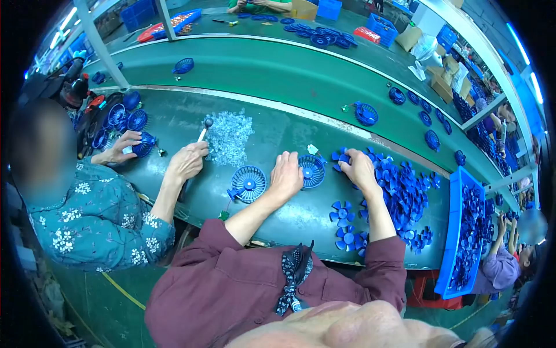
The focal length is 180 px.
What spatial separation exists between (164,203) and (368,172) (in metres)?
0.496

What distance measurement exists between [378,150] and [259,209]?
439 millimetres

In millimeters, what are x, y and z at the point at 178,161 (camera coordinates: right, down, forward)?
(-243, -38, 376)

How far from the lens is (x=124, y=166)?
435mm

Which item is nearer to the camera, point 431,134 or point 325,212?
point 325,212

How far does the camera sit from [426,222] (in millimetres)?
484

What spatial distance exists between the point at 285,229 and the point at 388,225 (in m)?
0.262

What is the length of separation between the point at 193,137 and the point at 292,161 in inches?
12.85

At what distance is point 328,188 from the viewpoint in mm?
490

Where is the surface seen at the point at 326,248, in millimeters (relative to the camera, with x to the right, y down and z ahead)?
(125, 191, 439)

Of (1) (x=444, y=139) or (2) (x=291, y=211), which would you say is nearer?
(2) (x=291, y=211)

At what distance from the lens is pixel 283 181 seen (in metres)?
0.404

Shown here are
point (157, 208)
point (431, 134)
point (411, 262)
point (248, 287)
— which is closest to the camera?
point (248, 287)

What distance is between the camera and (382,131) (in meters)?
0.559

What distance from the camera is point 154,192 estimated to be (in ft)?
1.482

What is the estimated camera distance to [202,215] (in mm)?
440

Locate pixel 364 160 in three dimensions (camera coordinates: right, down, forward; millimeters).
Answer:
(206, -40, 401)

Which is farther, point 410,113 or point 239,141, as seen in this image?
point 410,113

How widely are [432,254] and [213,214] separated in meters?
0.790

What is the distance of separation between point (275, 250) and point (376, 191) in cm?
26.8

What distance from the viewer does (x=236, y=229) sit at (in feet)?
1.235

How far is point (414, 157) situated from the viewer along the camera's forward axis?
54.8cm

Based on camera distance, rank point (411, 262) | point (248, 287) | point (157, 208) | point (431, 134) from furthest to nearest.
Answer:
1. point (431, 134)
2. point (411, 262)
3. point (157, 208)
4. point (248, 287)
